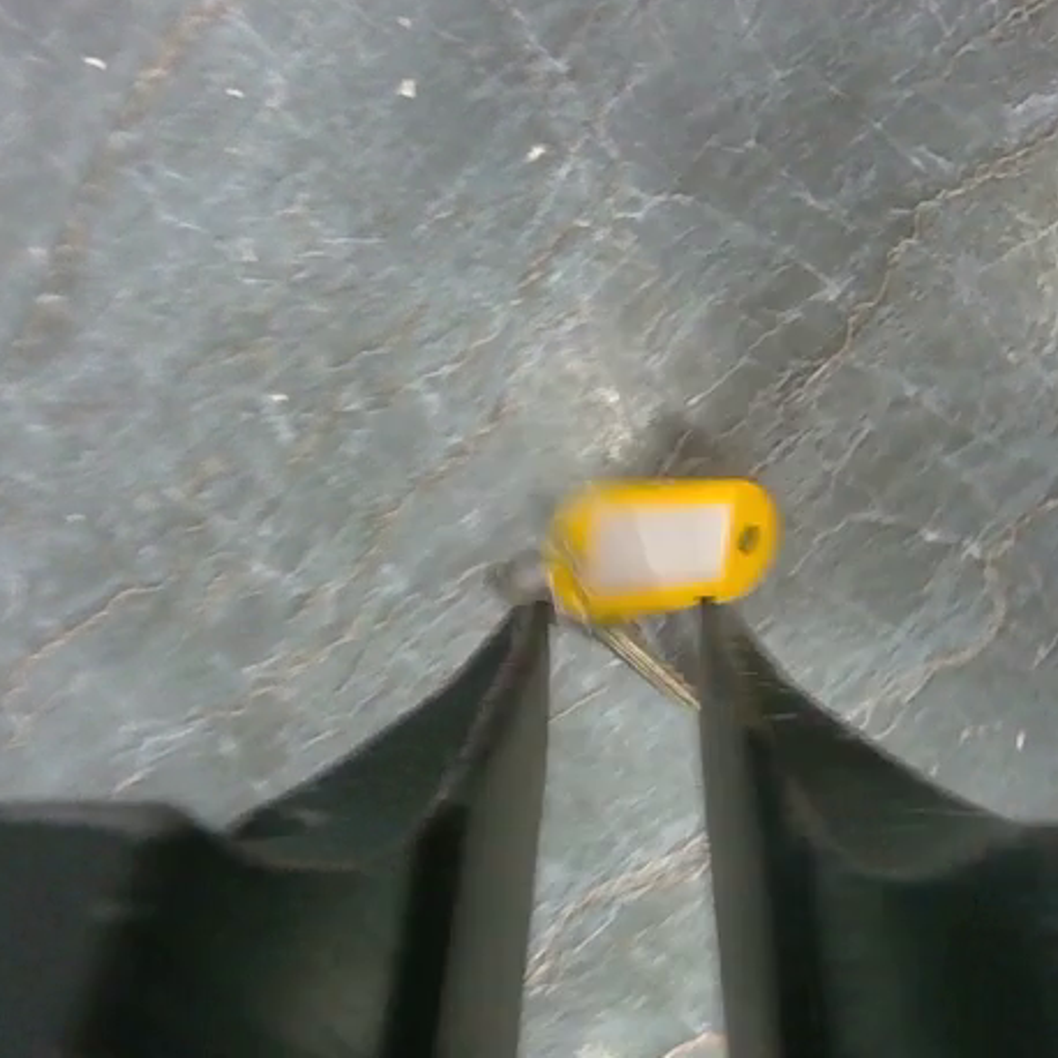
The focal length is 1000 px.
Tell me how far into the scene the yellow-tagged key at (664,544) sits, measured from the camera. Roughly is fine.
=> The camera is 17 cm from the yellow-tagged key at (664,544).
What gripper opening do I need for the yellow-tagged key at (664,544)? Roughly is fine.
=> It measures about 2 cm.
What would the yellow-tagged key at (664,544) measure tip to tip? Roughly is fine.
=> My estimate is 4 cm.
